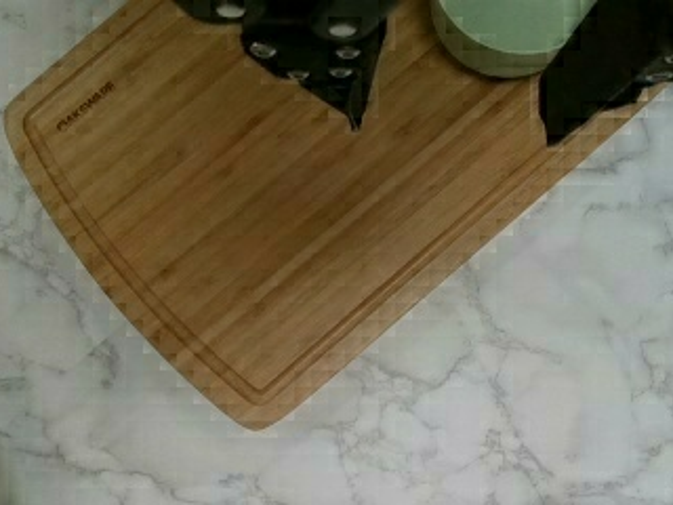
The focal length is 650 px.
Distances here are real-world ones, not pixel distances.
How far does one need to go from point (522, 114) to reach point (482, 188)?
5.9cm

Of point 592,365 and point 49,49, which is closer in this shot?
point 592,365

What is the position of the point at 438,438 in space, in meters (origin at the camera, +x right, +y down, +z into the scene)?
(0.068, 0.124, 0.436)

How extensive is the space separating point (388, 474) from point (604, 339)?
171mm

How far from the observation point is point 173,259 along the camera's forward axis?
0.44m

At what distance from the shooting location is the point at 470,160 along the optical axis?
0.45 m

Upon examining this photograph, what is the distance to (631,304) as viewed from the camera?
445 mm

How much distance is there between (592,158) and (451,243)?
117mm

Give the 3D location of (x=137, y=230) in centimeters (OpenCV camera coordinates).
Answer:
(-13.7, -1.5, 44.7)

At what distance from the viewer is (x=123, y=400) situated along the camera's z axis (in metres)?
0.45

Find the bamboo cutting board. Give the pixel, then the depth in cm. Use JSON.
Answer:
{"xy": [274, 221], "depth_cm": 44.5}

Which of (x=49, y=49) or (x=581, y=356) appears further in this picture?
(x=49, y=49)

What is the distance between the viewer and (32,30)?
47.9 cm

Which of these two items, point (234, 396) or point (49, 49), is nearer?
point (234, 396)

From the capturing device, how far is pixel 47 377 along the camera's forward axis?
450 mm

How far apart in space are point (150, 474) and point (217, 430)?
0.05m

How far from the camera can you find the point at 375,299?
0.44 meters

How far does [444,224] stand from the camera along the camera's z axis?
444 mm
